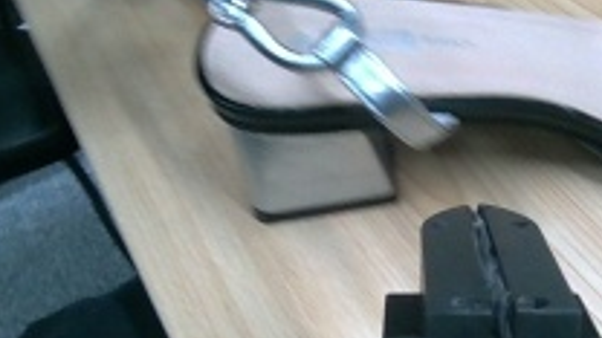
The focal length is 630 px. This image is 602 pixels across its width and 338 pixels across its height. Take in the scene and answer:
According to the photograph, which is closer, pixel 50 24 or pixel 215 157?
pixel 215 157

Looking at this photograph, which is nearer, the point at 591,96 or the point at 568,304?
the point at 568,304

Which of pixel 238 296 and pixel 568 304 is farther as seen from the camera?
pixel 238 296

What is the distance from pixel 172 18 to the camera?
0.294 metres

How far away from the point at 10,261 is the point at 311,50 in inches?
39.28

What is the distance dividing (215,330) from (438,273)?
0.120 m

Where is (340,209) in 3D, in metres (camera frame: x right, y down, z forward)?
(0.013, 0.014, 0.209)

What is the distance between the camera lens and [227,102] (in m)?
0.181

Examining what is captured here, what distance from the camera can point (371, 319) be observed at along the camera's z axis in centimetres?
18.3

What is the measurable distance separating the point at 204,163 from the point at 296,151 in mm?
56

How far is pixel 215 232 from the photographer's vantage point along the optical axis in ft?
0.706

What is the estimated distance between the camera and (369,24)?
192mm

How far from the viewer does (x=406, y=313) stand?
0.287 ft

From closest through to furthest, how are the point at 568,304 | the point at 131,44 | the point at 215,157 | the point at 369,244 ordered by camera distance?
the point at 568,304 < the point at 369,244 < the point at 215,157 < the point at 131,44

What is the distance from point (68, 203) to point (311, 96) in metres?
0.993

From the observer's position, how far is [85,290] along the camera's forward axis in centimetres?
98.0

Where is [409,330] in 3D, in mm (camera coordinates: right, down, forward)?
(15, 22, 85)

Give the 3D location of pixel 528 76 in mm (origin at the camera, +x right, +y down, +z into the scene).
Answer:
(69, -29, 186)

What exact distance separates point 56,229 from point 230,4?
3.169 ft

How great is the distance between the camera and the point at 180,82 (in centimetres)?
26.6

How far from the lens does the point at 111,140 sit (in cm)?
25.3

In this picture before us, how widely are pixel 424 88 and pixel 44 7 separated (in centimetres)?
20.9

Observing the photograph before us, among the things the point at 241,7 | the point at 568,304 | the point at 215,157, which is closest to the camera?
the point at 568,304
